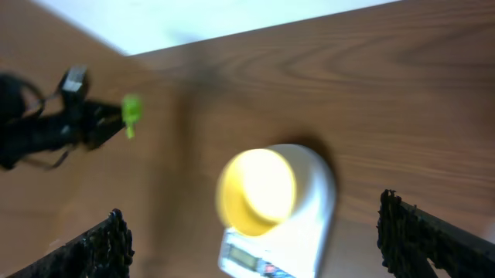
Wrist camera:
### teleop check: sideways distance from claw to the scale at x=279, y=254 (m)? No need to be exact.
right by 0.05 m

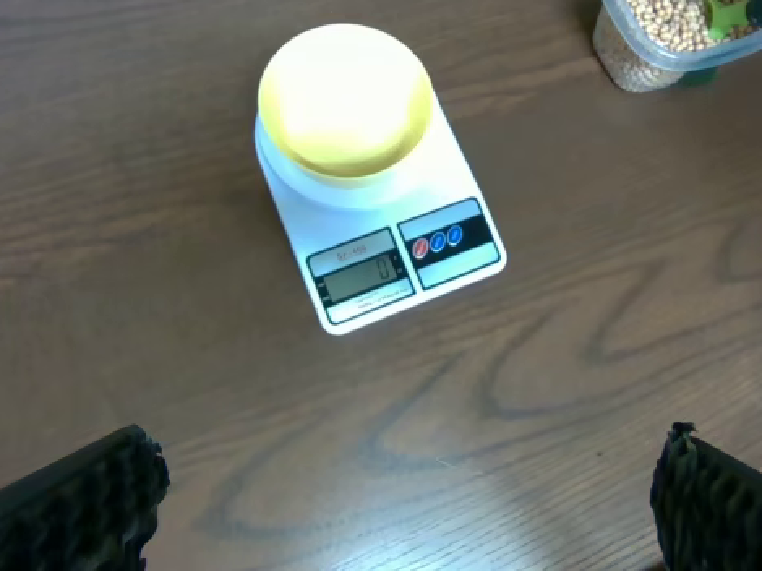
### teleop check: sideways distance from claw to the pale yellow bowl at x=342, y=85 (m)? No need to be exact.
left by 0.05 m

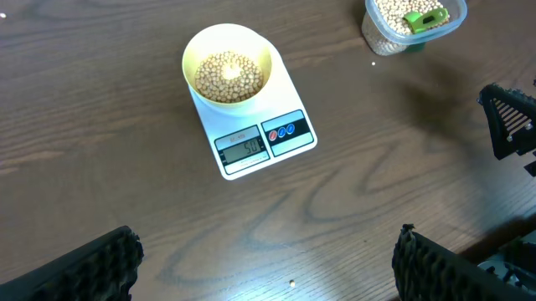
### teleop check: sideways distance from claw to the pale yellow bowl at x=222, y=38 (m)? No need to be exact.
left by 0.07 m

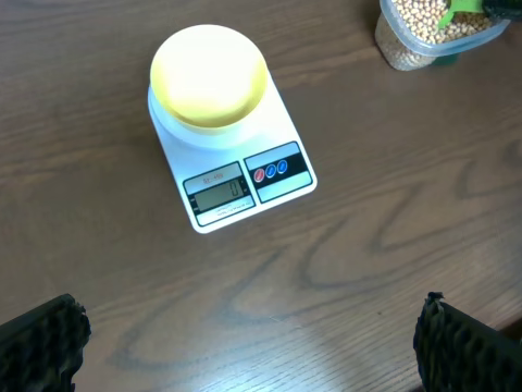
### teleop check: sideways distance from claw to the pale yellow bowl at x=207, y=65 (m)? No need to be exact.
left by 0.05 m

